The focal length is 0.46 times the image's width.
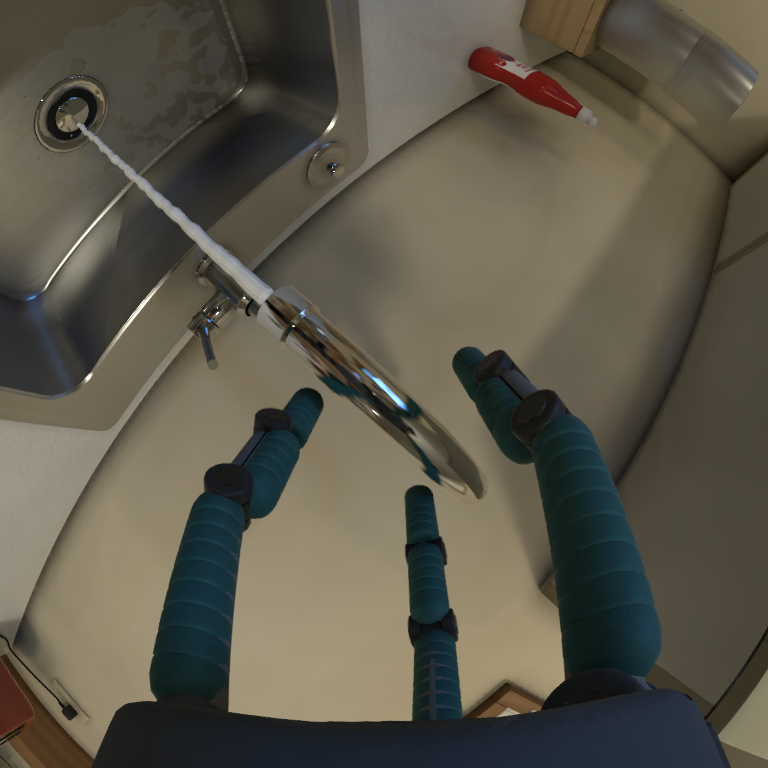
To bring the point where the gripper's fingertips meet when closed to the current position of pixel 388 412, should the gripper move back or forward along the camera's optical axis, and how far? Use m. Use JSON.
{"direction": "back", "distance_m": 0.019}

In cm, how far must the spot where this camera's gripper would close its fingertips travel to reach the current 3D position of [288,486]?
29.8

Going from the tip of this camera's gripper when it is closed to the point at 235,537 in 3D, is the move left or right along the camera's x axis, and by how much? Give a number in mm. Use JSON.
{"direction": "left", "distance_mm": 45}

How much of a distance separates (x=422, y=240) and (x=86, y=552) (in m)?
0.726

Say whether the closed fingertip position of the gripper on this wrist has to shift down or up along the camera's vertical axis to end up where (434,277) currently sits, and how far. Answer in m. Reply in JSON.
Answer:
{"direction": "up", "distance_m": 0.166}

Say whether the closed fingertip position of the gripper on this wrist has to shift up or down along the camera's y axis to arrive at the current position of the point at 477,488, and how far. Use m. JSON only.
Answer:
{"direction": "down", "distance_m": 0.031}

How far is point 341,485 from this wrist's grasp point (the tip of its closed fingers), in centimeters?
27.5

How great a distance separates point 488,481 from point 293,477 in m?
0.239

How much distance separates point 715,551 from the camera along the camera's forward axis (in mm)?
185

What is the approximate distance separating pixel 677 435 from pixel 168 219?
0.673 metres

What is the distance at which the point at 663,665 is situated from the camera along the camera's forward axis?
149 mm

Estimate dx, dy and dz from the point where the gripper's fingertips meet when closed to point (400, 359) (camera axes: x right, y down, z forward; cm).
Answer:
(1.3, -5.4, 27.6)

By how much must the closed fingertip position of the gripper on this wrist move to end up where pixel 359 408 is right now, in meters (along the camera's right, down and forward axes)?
(-0.017, -0.014, -0.016)

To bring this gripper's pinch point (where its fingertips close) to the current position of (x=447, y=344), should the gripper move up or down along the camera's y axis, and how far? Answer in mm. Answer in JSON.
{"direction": "up", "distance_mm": 74}

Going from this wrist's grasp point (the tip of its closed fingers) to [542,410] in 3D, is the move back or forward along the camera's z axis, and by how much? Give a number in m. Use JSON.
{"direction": "back", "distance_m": 0.086}

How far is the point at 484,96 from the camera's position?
53.1 centimetres

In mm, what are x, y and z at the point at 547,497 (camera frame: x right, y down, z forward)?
(32, 22, 63)

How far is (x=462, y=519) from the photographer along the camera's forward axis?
0.407 meters

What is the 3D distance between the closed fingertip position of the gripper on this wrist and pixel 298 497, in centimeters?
29.6

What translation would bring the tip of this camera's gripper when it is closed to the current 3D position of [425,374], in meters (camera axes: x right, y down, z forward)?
(0.044, -0.036, 0.272)
